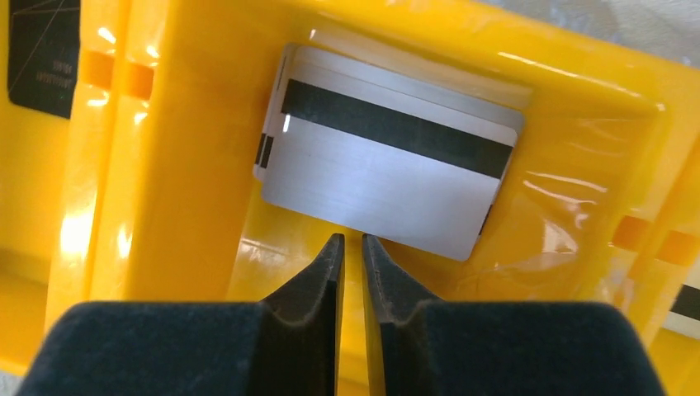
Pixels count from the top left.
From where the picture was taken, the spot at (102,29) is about 3.2 in away.
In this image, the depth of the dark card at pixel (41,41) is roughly 5.7 in.
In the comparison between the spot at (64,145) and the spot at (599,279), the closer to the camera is the spot at (599,279).
